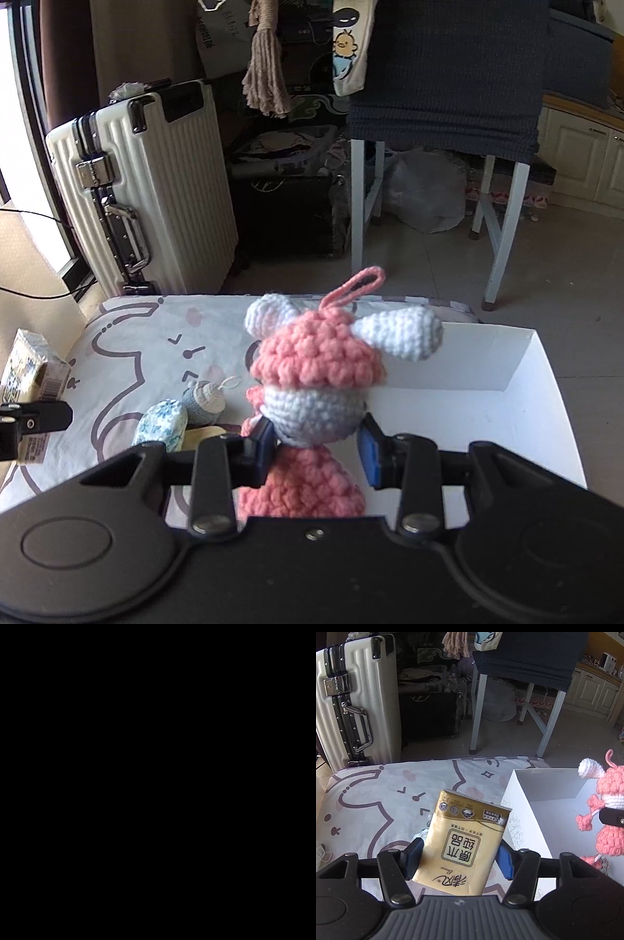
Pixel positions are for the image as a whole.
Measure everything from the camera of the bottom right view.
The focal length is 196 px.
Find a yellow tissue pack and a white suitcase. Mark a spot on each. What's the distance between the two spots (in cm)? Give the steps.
Yellow tissue pack: at (463, 841), depth ≈ 12.8 cm
White suitcase: at (354, 702), depth ≈ 41.0 cm
Gap across the image ≈ 38.5 cm
Depth gap = 41.0 - 12.8 = 28.2 cm
Total distance = √(gap across the image² + depth gap²) = √(38.5² + 28.2²) = 47.7 cm
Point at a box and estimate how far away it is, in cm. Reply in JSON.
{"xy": [525, 819], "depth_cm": 35.4}
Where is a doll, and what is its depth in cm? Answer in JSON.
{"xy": [613, 807], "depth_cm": 16.4}
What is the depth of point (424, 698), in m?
0.784
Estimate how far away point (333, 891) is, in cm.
5.6
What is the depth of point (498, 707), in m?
1.061
